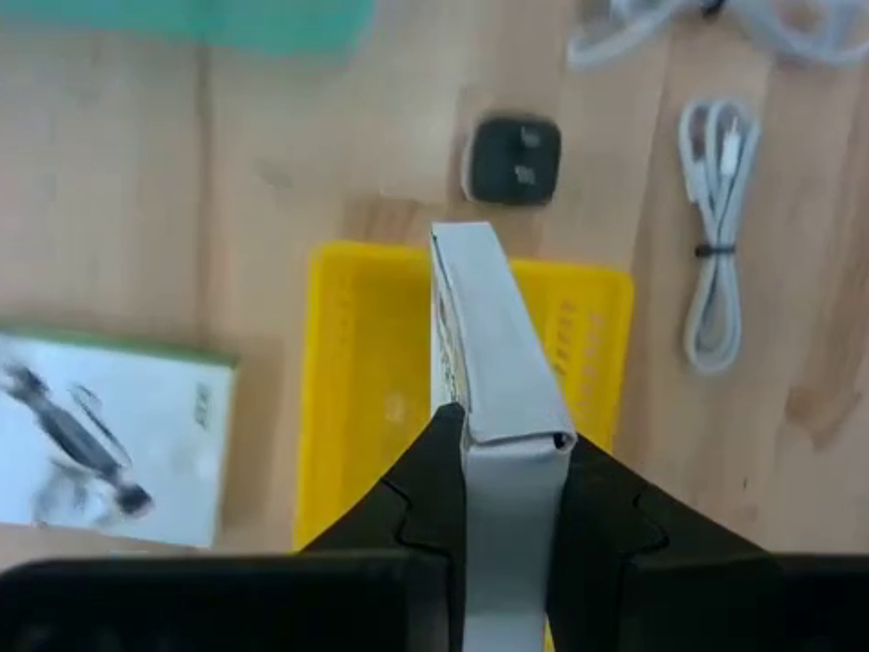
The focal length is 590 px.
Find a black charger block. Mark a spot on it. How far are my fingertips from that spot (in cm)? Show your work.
Where the fingertips would meet: at (497, 434), depth ≈ 11.0 cm
Black charger block: at (513, 153), depth ≈ 21.3 cm
Ahead = object depth - fingertip depth = 21.3 - 11.0 = 10.3 cm
Right of the fingertips ≈ 1.5 cm
Down from the fingertips ≈ -8.4 cm
Straight-line distance = √(ahead² + right² + down²) = √(10.3² + 1.5² + (-8.4)²) = 13.4 cm
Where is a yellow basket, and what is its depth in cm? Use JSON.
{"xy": [368, 332], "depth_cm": 25.8}
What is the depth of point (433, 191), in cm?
24.9
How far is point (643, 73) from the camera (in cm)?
24.7
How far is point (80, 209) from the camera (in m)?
0.238
